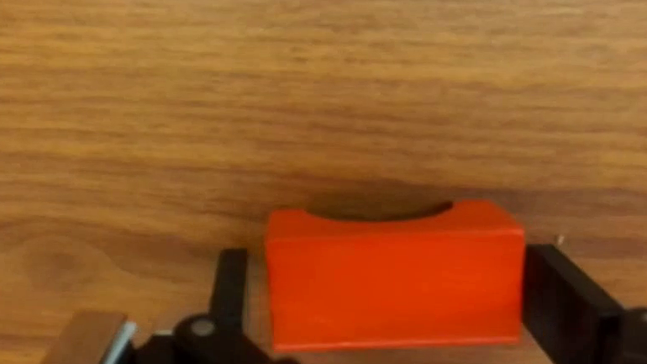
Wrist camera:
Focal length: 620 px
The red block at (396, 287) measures 3 centimetres across.
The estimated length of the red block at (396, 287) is 6 centimetres.
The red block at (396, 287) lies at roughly 15 centimetres from the camera.
